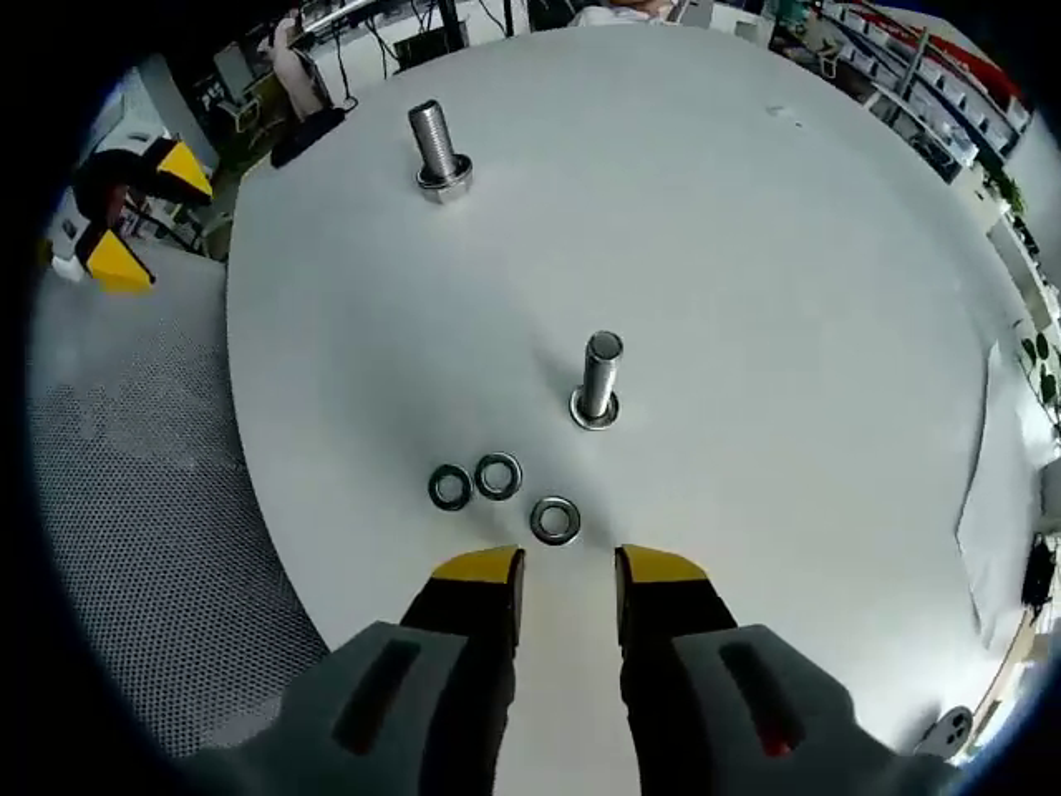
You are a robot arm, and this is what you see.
Input: What's the grasp width for the washer at (506, 460)? Measure in m. Just the number.
Output: 0.019
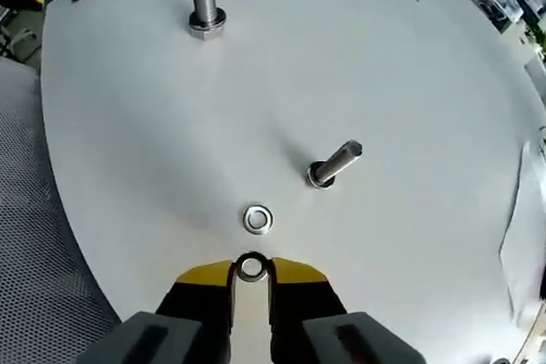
Input: What's the grasp width for the small metal washer at (254, 210)? Measure in m. Just the number.
Output: 0.019
